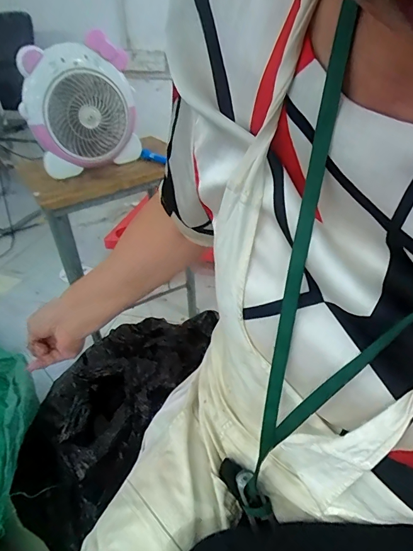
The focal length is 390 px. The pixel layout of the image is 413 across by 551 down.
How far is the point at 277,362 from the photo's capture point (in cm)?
24.3

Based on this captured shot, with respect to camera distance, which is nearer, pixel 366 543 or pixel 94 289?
pixel 366 543

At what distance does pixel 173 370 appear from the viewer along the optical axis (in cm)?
72.4

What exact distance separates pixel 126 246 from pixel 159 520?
0.302 metres

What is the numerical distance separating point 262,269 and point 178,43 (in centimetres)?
14.8

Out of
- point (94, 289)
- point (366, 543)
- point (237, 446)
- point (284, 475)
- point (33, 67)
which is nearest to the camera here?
point (366, 543)

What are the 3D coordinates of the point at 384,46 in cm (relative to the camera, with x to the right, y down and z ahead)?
(7.2, -9.2, 15.6)

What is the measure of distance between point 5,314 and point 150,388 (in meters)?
1.017

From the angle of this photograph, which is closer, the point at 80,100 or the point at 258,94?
the point at 258,94

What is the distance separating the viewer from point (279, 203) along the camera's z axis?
21.7 cm

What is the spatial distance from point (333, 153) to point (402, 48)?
49 mm

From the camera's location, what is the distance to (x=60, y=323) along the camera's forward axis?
494 mm

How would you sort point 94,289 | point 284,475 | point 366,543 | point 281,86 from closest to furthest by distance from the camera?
point 281,86, point 366,543, point 284,475, point 94,289

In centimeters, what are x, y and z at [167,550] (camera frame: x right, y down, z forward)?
(-3.2, 22.4, 31.4)

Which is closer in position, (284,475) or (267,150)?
(267,150)

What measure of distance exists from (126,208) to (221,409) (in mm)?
1588

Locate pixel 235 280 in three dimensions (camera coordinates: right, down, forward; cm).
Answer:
(1.9, 0.3, 25.3)

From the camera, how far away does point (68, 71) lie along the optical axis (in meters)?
0.865

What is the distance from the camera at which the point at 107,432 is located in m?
0.588

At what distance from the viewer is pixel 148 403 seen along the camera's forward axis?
0.646 meters

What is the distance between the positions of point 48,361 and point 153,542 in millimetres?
283

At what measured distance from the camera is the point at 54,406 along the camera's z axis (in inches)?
30.94

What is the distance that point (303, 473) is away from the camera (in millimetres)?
279
